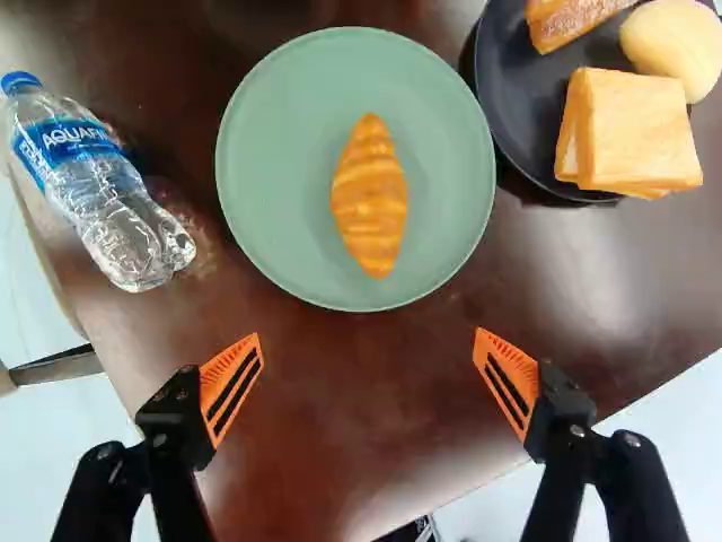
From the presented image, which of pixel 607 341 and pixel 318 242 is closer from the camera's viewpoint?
pixel 318 242

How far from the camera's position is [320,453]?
0.274 m

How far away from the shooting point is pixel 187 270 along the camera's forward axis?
0.253 m

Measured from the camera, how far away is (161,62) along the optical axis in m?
0.242

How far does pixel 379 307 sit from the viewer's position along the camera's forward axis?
0.254 metres

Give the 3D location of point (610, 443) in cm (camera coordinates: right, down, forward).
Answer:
(9.4, 6.2, 10.4)

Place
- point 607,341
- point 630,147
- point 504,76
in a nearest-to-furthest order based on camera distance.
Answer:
point 630,147
point 504,76
point 607,341

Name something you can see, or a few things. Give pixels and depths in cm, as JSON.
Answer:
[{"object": "croissant", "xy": [370, 198], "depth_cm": 21.8}, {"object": "labelled bottle", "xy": [95, 186], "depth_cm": 19.4}, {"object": "green plate", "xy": [271, 171], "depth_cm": 24.7}]

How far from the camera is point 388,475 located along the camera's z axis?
0.926 ft

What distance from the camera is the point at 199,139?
0.249m

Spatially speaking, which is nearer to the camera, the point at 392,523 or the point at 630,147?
the point at 630,147

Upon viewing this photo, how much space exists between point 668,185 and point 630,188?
34 mm

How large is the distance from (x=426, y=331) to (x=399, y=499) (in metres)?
0.181

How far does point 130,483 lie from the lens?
0.100 meters

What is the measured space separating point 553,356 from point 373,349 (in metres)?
0.196

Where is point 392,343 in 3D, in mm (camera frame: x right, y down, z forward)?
(21, 61, 275)

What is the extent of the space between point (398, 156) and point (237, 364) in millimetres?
224

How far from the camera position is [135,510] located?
0.342 ft
